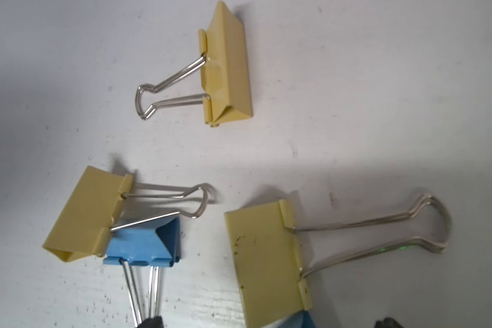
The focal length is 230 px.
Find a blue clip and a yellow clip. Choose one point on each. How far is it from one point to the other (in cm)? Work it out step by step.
Blue clip: pixel (145, 244), depth: about 13.4 cm
Yellow clip: pixel (80, 234), depth: about 12.4 cm
Difference across the image: about 3.0 cm
Depth difference = 13.4 - 12.4 = 1.0 cm
Total distance = sqrt(difference across the image^2 + depth difference^2) = sqrt(3.0^2 + 1.0^2) = 3.2 cm
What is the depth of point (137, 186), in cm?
15.4
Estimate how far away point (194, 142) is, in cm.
14.1
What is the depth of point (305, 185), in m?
0.119
